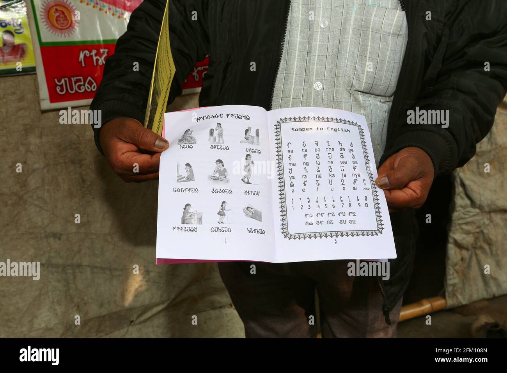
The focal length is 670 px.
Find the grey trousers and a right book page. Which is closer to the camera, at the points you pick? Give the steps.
Grey trousers: pixel (295, 300), depth: about 118.5 cm
Right book page: pixel (325, 188), depth: about 87.6 cm
Depths: 87.6 < 118.5
Closer to the camera: right book page
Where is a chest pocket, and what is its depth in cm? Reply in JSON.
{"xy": [375, 50], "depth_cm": 100.8}
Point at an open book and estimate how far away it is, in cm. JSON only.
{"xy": [270, 187], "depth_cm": 88.4}
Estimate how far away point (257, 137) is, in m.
0.892
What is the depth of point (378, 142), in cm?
103.3
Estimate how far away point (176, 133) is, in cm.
88.3
